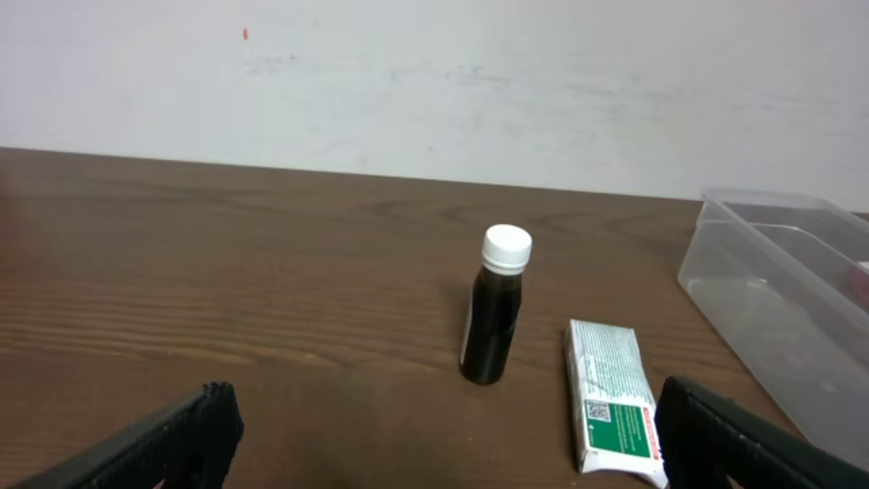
Question: Work out the vector from the gripper's fingertips to the bottle, giving x, y, z in m along the camera axes x right, y down, z forward.
Answer: (0.038, -0.001, 0.185)

